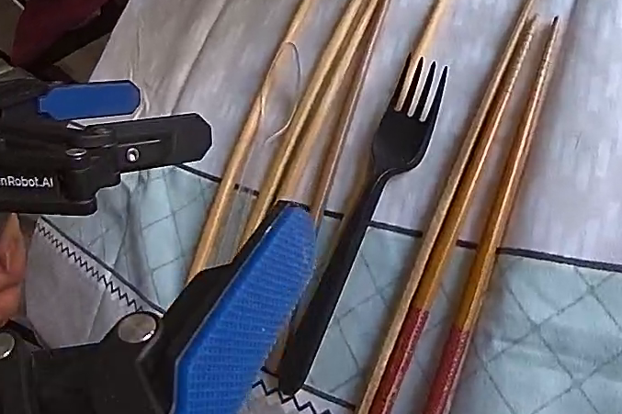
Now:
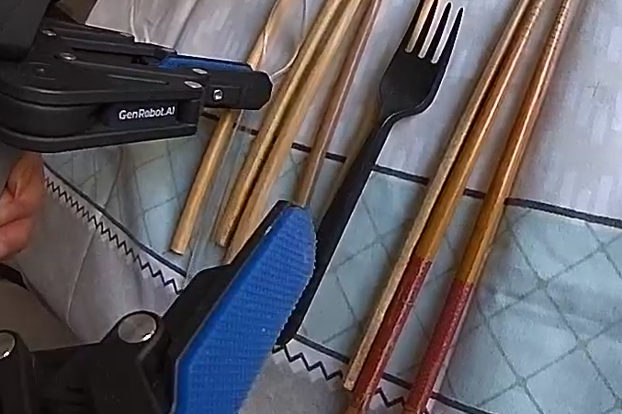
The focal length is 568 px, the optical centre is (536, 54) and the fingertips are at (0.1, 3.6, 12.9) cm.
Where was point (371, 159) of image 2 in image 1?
[367, 215]
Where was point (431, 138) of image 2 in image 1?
[423, 193]
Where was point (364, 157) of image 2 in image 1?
[360, 213]
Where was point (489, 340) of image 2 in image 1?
[487, 383]
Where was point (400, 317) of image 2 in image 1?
[401, 364]
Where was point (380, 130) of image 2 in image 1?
[374, 187]
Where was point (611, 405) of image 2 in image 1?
out of view
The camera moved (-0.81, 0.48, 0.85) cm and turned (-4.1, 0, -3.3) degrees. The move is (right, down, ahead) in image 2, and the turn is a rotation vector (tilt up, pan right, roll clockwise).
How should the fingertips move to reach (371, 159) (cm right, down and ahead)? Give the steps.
In image 1: (367, 215)
Lens distortion: too large to triangulate
Estimated depth ≈ 23.0 cm
Right of the camera ≈ -7.0 cm
Down from the camera ≈ 4.4 cm
Offset = (right, down, depth) - fingertips = (-7.0, 4.4, 23.0) - (0.1, 3.6, 12.9) = (-7.1, 0.8, 10.1) cm
Is that point where the fingertips would close? no
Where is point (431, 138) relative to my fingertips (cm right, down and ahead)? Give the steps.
In image 1: (423, 193)
Lens distortion: too large to triangulate
Estimated depth ≈ 23.7 cm
Right of the camera ≈ -4.5 cm
Down from the camera ≈ 3.6 cm
Offset = (right, down, depth) - fingertips = (-4.5, 3.6, 23.7) - (0.1, 3.6, 12.9) = (-4.6, 0.0, 10.8) cm
Is that point where the fingertips would close? no
